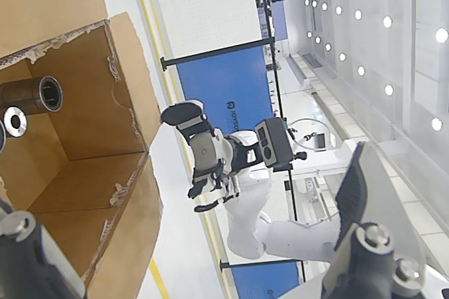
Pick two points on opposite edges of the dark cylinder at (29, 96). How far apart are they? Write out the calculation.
True size ≈ 4.6 cm
Endpoints: (27, 79), (31, 114)
Size in pixels = √((31 − 27)² + (114 − 79)²) = 35 px
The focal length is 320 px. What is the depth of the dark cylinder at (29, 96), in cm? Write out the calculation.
Distance from the camera = focal length × true size / size in pixels = 320 × 4.6 / 35 = 42.1 cm
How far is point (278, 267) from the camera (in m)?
3.830
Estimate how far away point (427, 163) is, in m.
5.992
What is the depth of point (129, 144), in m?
0.540
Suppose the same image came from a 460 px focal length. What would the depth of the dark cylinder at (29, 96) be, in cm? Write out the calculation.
Distance from the camera = focal length × true size / size in pixels = 460 × 4.6 / 35 = 60.5 cm
